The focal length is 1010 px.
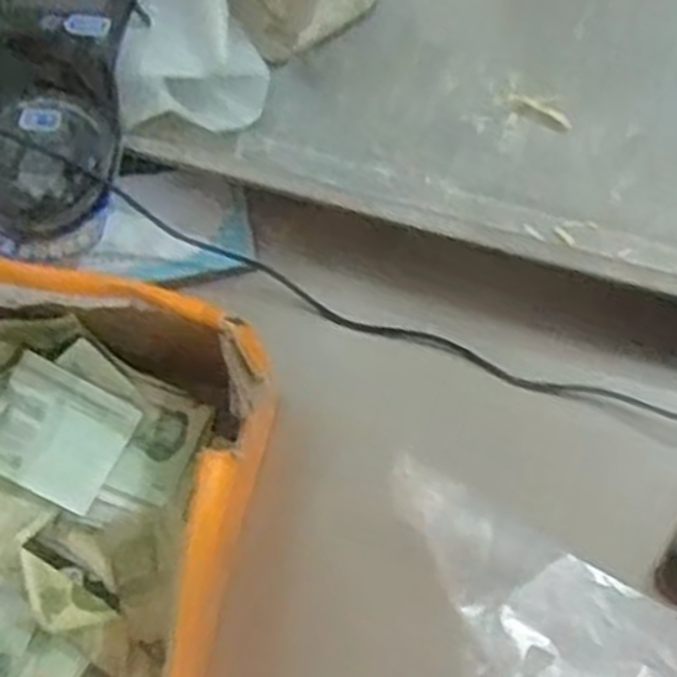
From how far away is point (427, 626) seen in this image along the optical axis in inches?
21.82

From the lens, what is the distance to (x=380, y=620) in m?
0.561

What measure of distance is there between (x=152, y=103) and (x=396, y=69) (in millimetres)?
160

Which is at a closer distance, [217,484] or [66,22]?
[217,484]

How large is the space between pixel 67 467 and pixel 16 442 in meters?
0.028

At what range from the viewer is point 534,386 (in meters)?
0.578

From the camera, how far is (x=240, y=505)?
48.5cm

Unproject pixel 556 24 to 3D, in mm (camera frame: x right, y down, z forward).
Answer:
(143, -201, 671)

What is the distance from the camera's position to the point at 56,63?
24.61 inches

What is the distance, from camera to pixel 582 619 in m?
0.516

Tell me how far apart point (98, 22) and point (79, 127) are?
0.059m

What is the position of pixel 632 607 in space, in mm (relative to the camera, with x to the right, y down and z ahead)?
(158, 145, 516)

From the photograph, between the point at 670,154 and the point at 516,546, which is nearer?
the point at 516,546

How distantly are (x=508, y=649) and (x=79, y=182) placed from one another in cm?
34.6

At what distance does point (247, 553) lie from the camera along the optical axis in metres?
0.574

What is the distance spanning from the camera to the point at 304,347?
2.020 ft

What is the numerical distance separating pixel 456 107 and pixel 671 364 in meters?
0.214

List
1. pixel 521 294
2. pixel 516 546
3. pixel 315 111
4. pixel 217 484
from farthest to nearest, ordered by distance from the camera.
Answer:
pixel 315 111 → pixel 521 294 → pixel 516 546 → pixel 217 484

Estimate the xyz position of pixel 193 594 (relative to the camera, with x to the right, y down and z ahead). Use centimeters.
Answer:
(-6.5, 11.8, 46.7)

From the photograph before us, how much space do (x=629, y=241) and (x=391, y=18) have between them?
0.224m

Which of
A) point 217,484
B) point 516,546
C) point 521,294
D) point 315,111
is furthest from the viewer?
point 315,111

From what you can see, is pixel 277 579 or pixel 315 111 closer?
pixel 277 579

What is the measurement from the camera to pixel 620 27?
65.9 centimetres
